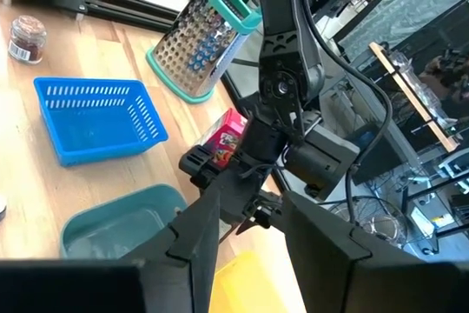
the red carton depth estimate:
44.2 cm
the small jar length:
6.2 cm
